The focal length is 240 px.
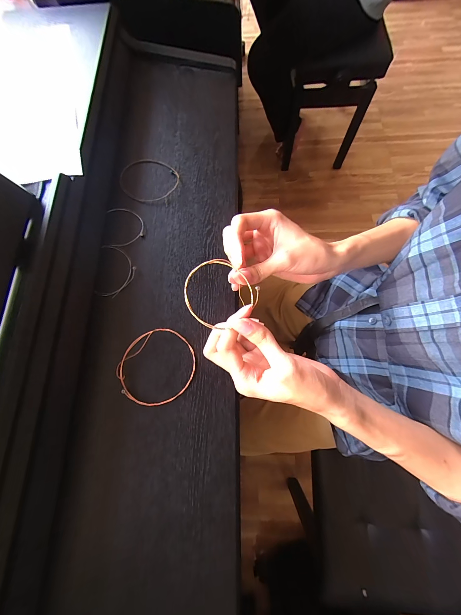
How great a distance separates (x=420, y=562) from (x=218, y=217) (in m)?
0.778

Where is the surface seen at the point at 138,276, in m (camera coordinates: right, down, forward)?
(-0.129, -0.043, 0.331)

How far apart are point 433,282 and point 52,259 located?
43.6 centimetres

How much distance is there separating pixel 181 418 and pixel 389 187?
1431 millimetres

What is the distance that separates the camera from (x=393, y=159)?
1.225 m

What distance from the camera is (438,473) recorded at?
0.232 meters

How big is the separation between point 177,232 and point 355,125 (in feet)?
3.759

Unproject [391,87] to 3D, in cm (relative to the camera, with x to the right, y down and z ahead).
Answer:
(90.3, -123.0, 132.9)

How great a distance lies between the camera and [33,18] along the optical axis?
39.7 cm

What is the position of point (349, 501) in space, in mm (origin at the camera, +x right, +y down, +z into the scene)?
(265, 430, 527)

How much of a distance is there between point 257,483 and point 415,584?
1.832ft

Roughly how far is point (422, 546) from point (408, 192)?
4.271 ft

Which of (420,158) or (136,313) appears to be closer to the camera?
(136,313)

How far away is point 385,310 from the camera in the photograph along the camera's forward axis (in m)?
0.291

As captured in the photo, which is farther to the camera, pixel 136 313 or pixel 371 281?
pixel 371 281

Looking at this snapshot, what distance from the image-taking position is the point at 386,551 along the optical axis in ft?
1.559

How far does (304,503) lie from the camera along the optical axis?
0.866m

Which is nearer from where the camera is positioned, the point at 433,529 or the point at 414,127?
the point at 433,529

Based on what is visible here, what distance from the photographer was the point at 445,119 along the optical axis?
1.279 m

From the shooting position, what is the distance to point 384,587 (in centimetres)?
45.7

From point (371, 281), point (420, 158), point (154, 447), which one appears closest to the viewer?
point (154, 447)

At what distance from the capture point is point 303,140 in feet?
4.140

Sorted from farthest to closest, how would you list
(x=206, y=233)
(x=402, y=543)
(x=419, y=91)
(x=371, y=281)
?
1. (x=419, y=91)
2. (x=402, y=543)
3. (x=371, y=281)
4. (x=206, y=233)
